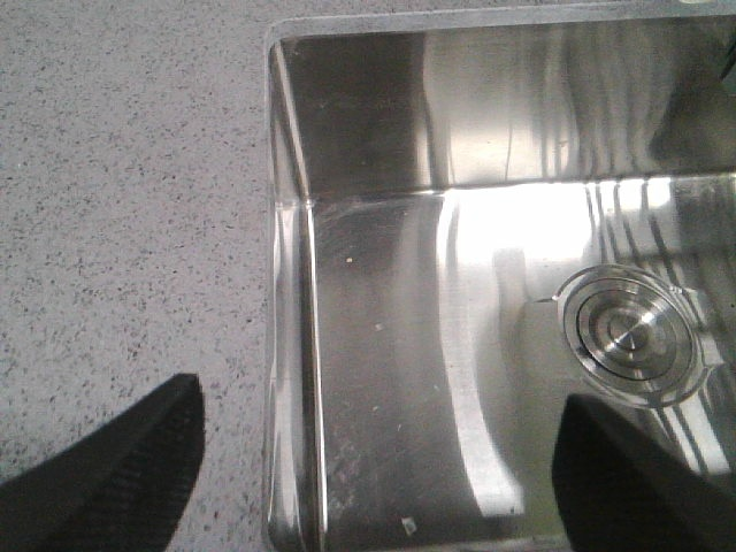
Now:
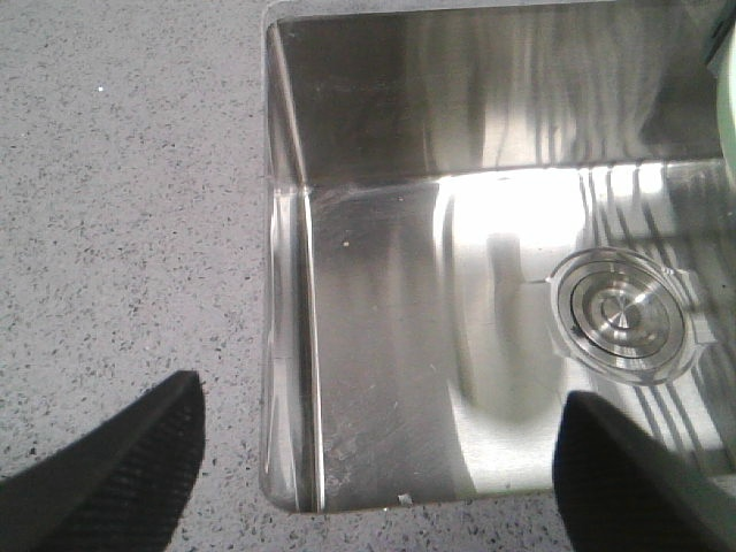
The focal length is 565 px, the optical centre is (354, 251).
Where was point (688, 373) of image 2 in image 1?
[695, 395]
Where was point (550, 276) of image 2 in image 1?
[556, 294]
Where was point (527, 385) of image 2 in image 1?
[532, 408]
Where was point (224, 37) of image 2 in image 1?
[226, 59]
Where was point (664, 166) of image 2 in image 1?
[673, 180]
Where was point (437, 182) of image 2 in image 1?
[442, 196]
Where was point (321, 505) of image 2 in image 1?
[323, 529]
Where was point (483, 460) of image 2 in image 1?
[488, 483]
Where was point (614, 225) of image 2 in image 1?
[621, 242]
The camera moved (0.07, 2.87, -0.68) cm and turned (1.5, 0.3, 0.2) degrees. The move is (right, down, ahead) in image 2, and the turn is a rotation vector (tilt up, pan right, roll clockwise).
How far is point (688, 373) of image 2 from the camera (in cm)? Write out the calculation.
Same point in image 1: (695, 395)
Lens distortion: small
Corrected for the turn = (695, 395) rotated by (-1.5, -0.3, -0.2) degrees = (694, 409)
Parallax in y = 409 - 373 = 36 px
Pixels from centre = 409 - 251 = 158 px
Depth = (focal length × move down - pixels from centre × move ahead) / parallax = (565 × 2.87 - 158 × (-0.68)) / 36 = (1621.55 - (-107.44)) / 36 = 1728.99 / 36 = 48.0 cm
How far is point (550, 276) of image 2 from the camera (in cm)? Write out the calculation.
Same point in image 1: (556, 294)
Lens distortion: small
Corrected for the turn = (556, 294) rotated by (-1.5, -0.3, -0.2) degrees = (553, 308)
Parallax in y = 308 - 276 = 32 px
Pixels from centre = 308 - 251 = 57 px
Depth = (focal length × move down - pixels from centre × move ahead) / parallax = (565 × 2.87 - 57 × (-0.68)) / 32 = (1621.55 - (-38.76)) / 32 = 1660.31 / 32 = 51.9 cm
